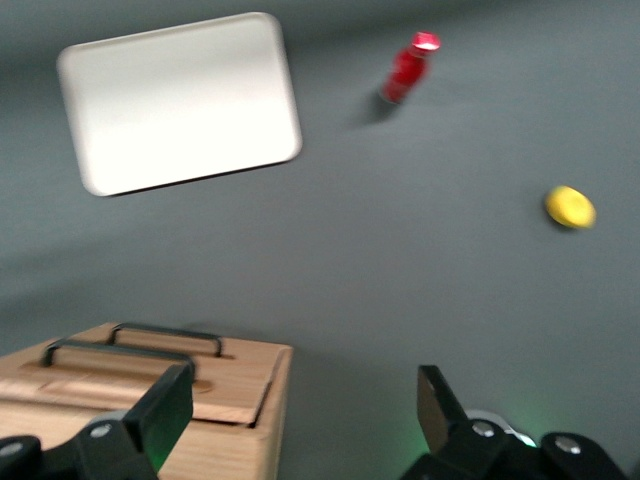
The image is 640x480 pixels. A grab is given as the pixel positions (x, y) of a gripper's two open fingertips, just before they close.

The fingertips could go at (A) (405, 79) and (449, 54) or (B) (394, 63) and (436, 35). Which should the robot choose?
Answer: B

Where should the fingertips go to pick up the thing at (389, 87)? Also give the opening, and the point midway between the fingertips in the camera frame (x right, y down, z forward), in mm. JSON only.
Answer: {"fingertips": [[392, 61], [443, 45]], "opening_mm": 77, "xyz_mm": [132, -264, 540]}

